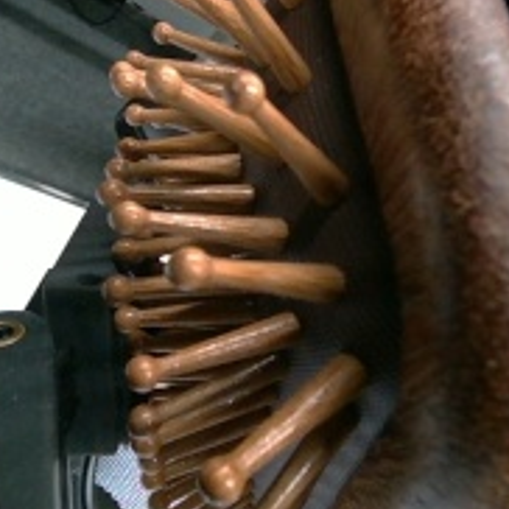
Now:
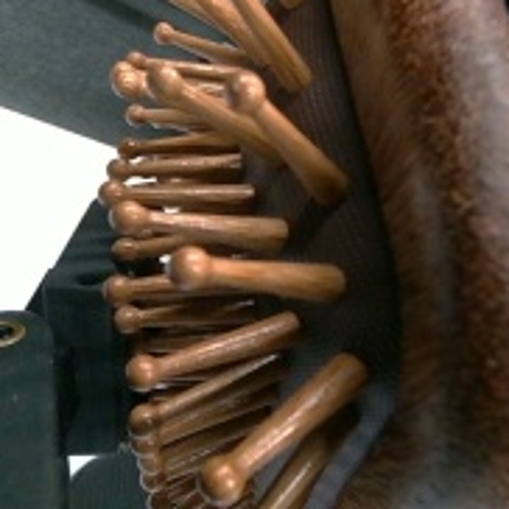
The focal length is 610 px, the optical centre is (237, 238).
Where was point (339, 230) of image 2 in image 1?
on the gripper
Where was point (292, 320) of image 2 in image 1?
on the gripper
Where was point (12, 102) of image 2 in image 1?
out of view
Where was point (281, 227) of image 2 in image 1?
on the gripper
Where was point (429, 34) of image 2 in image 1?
on the gripper
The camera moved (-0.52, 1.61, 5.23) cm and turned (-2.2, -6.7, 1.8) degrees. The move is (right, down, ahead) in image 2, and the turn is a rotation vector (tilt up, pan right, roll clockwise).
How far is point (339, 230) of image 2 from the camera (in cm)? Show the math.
In image 1: it moves with the camera, so can't triangulate
Depth by eye ≈ 7.2 cm
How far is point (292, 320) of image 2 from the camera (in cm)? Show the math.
In image 1: it moves with the camera, so can't triangulate
Depth by eye ≈ 7.9 cm
